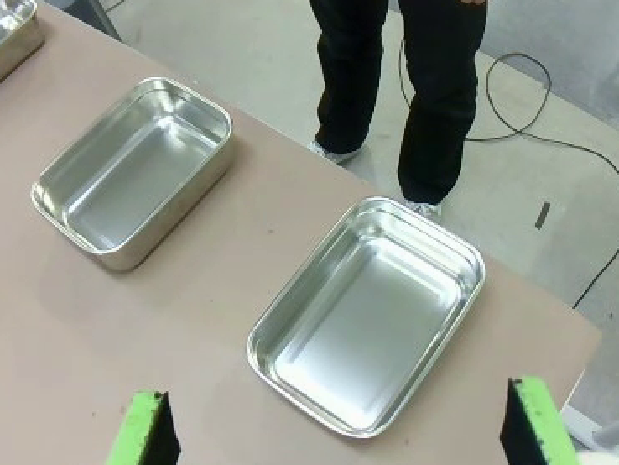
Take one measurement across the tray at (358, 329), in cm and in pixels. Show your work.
Real size ≈ 13.0 cm
Edges: (301, 267), (434, 361)
Size in pixels = √((434 - 301)² + (361 - 267)²) = 163 px
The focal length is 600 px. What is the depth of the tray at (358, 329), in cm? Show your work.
Depth = focal length × real size / size in pixels = 600 × 13.0 / 163 = 47.9 cm
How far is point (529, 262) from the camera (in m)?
1.51
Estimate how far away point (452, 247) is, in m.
0.49
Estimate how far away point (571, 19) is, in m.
1.96
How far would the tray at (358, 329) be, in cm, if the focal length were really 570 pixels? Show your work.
Depth = focal length × real size / size in pixels = 570 × 13.0 / 163 = 45.5 cm
